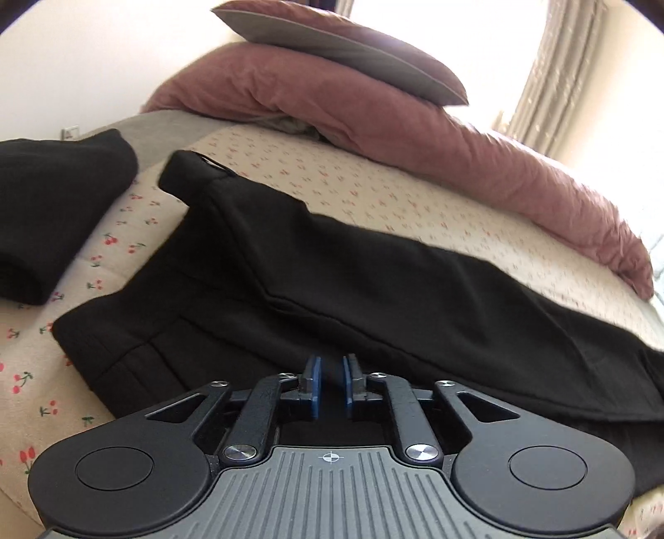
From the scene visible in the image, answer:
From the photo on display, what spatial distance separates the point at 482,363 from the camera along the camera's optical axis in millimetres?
209

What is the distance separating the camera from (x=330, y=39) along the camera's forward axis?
56.3 centimetres

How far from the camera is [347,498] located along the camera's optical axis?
0.047m

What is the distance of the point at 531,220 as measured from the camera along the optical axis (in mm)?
714

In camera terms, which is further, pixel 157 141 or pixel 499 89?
pixel 499 89

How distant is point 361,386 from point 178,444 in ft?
0.204

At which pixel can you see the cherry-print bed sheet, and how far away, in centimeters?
[394, 195], 50.3 centimeters

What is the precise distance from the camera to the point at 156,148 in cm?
38.5

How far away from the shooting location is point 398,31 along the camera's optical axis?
1.764 metres

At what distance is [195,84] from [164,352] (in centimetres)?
67.3

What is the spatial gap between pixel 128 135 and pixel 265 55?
37.2cm

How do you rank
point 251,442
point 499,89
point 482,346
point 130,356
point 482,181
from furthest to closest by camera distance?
point 499,89 > point 482,181 > point 482,346 > point 130,356 > point 251,442

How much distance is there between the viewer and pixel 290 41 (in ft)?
1.945

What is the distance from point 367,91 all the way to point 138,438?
685 millimetres

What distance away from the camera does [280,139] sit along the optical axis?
1.885ft

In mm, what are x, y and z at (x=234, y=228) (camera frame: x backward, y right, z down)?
(-208, -69, -40)

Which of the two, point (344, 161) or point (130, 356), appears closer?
point (130, 356)

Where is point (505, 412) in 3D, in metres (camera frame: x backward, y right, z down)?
(-0.073, 0.048, 0.036)

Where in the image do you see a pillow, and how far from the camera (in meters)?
(340, 42), 0.564 meters
